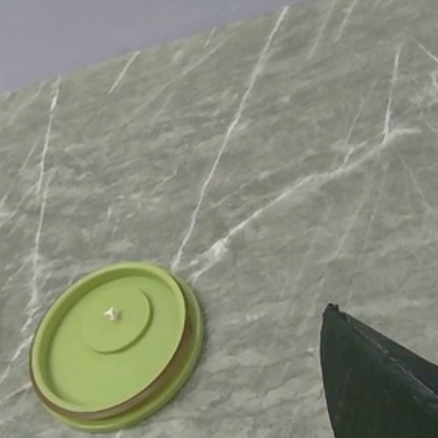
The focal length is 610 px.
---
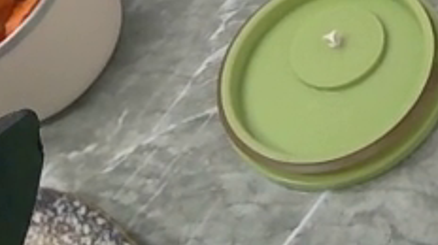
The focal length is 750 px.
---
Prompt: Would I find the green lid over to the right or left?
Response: right

